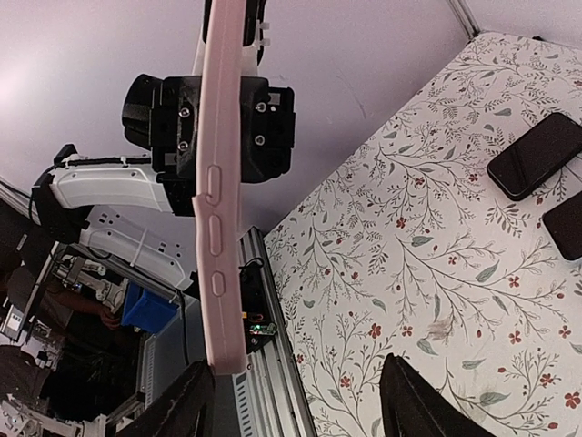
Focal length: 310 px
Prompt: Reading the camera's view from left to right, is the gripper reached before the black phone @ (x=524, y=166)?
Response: yes

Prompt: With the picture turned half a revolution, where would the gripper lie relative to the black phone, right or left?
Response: right

